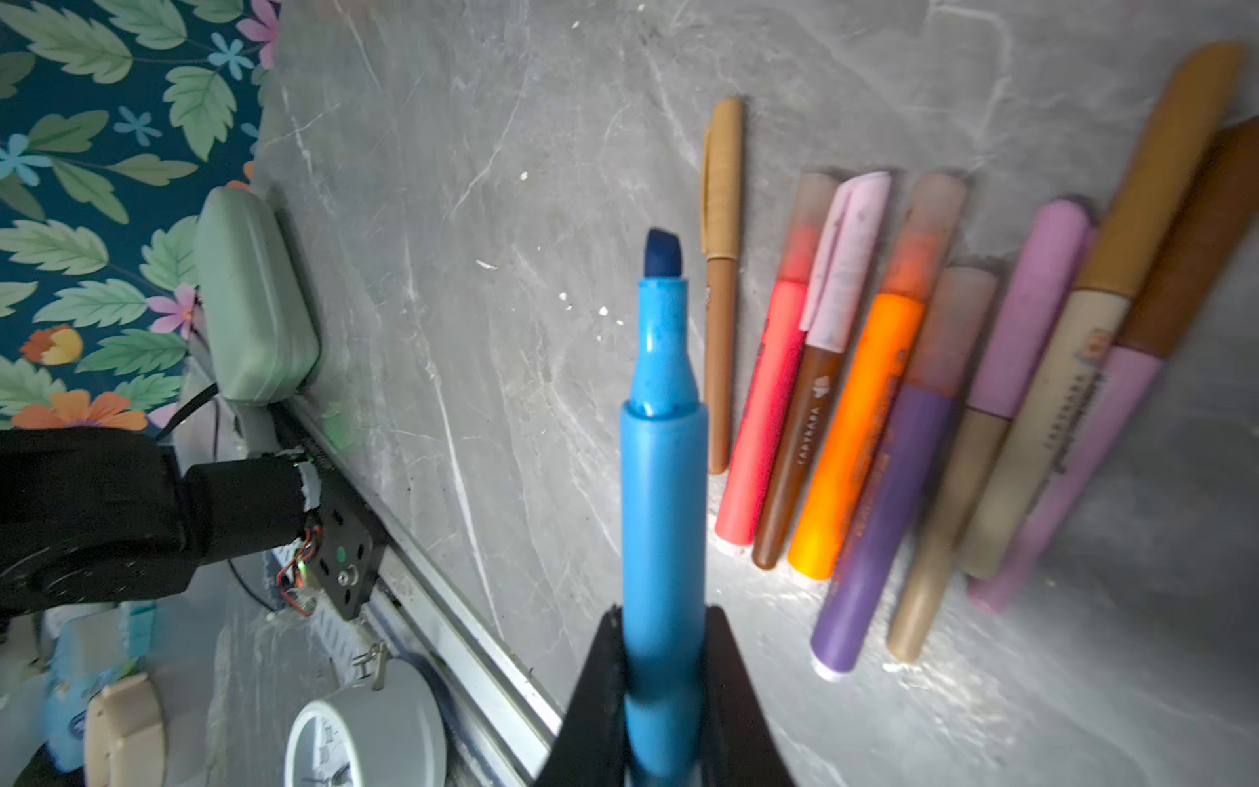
From the camera's perspective, is 'to the left of the orange marker seen at (x=938, y=198)' a wrong description of where the cap seen at (x=1151, y=332) is? Answer: Yes
If the cap seen at (x=1151, y=332) were pushed directly away from the orange marker seen at (x=938, y=198), would it move to the right or left in the image? Answer: Right
Scanning the photo from its left edge to its right, does the centre come after or before the pale green case seen at (x=264, y=345)? Answer: After
